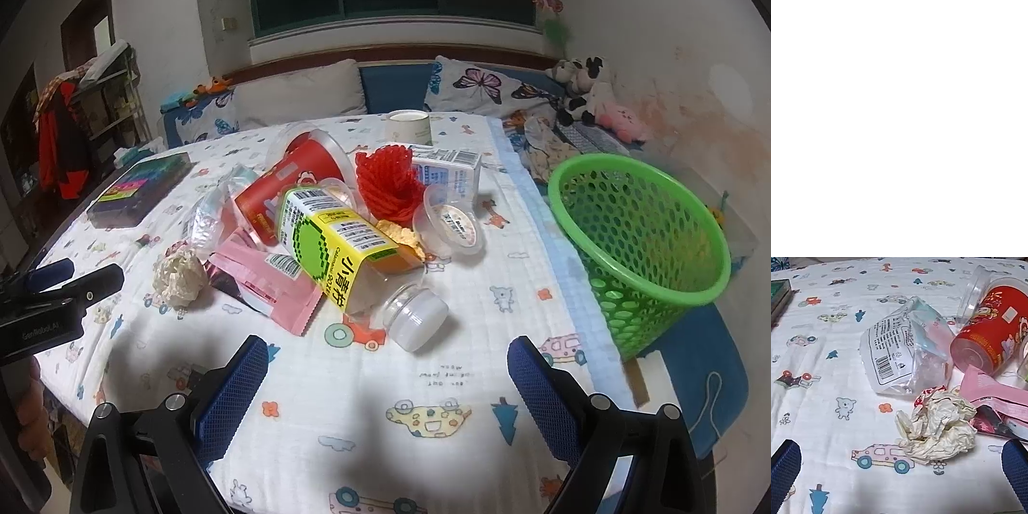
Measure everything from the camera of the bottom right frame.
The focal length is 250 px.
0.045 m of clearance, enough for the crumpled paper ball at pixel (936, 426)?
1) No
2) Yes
1
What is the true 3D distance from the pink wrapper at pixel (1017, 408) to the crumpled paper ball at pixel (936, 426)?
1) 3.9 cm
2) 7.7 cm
2
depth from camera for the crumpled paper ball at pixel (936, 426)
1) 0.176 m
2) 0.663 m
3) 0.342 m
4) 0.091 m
1
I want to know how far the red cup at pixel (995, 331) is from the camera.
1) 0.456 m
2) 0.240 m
2
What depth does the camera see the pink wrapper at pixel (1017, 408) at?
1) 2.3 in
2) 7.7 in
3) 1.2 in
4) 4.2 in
2
